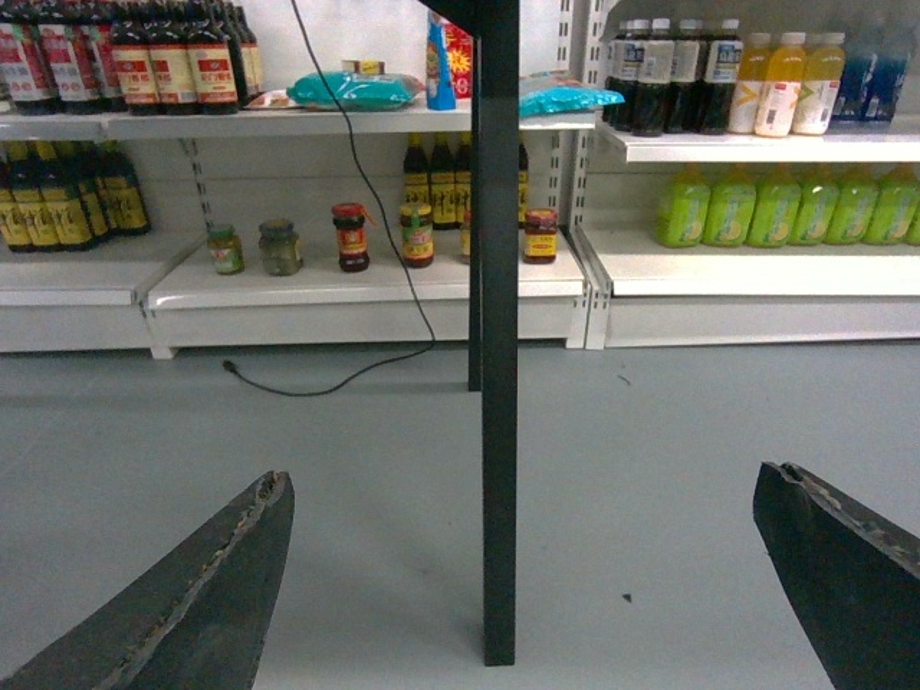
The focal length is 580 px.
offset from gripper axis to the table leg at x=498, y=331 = right 1.1cm, down 18.4cm
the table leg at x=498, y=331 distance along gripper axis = 40.6cm
